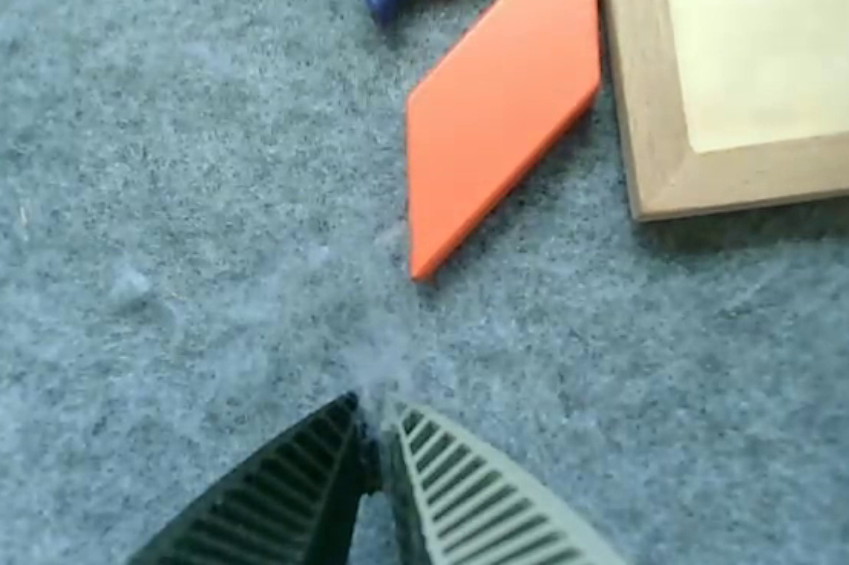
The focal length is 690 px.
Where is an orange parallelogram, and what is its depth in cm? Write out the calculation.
Position in the image: (518, 80)
Opposite edges: (447, 55), (548, 147)
Span in the image = sqrt((548 - 447)^2 + (147 - 55)^2) = 137 px
True span: about 2.5 cm
Distance from the camera = focal length * true span / span in the image = 690 * 2.5 / 137 = 12.6 cm
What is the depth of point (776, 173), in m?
0.12
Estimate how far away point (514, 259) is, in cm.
13.4
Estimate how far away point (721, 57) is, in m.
0.13
